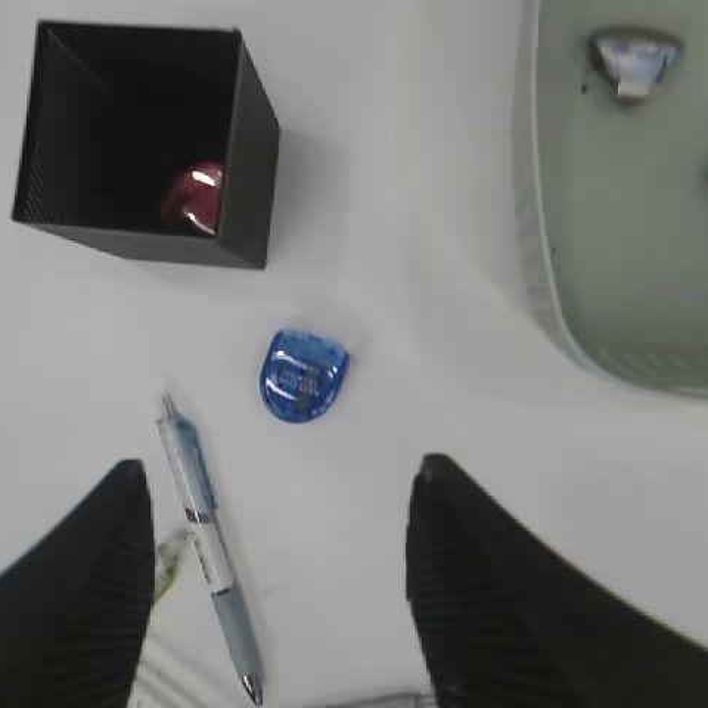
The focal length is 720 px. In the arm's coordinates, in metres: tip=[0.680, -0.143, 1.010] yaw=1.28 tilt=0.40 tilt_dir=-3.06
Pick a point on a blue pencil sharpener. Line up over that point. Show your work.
Blue pencil sharpener: pixel (303, 378)
Where the gripper would land: (336, 357)
Offset right in the image ≈ -0.015 m
Offset up in the image ≈ -0.010 m
Image right, in the arm's axes = (cos(yaw), sin(yaw)) = (cos(1.28), sin(1.28)) = (0.287, 0.958)
Image up, in the arm's axes = (-sin(yaw), cos(yaw)) = (-0.958, 0.287)
Move = offset right * image right + offset up * image up = -0.015 * (0.287, 0.958) + (-0.010) * (-0.958, 0.287) = (0.005, -0.017) m
New position = tip + move = (0.680, -0.143) + (0.005, -0.017) = (0.685, -0.160) m
Distance to move = sqrt(0.005^2 + (-0.017)^2) = 0.018 m
Lined up before the move (within 0.02 m)? 0.018 < 0.02, so yes
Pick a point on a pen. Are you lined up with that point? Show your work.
Pen: pixel (204, 545)
Where the gripper would land: (336, 357)
Offset right in the image ≈ -0.061 m
Offset up in the image ≈ -0.087 m
Image right, in the arm's axes = (cos(yaw), sin(yaw)) = (cos(1.28), sin(1.28)) = (0.287, 0.958)
Image up, in the arm's axes = (-sin(yaw), cos(yaw)) = (-0.958, 0.287)
Move = offset right * image right + offset up * image up = -0.061 * (0.287, 0.958) + (-0.087) * (-0.958, 0.287) = (0.066, -0.083) m
New position = tip + move = (0.680, -0.143) + (0.066, -0.083) = (0.746, -0.226) m
Distance to move = sqrt(0.066^2 + (-0.083)^2) = 0.106 m
Lined up (within 0.02 m)? 0.106 >= 0.02, so no
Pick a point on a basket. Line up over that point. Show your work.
Basket: pixel (533, 221)
Where the gripper would land: (336, 357)
Offset right in the image ≈ 0.072 m
Offset up in the image ≈ 0.054 m
Image right, in the arm's axes = (cos(yaw), sin(yaw)) = (cos(1.28), sin(1.28)) = (0.287, 0.958)
Image up, in the arm's axes = (-sin(yaw), cos(yaw)) = (-0.958, 0.287)
Move = offset right * image right + offset up * image up = 0.072 * (0.287, 0.958) + 0.054 * (-0.958, 0.287) = (-0.031, 0.084) m
New position = tip + move = (0.680, -0.143) + (-0.031, 0.084) = (0.649, -0.059) m
Distance to move = sqrt((-0.031)^2 + 0.084^2) = 0.090 m
Lined up before the move (within 0.02 m)? 0.090 >= 0.02, so no
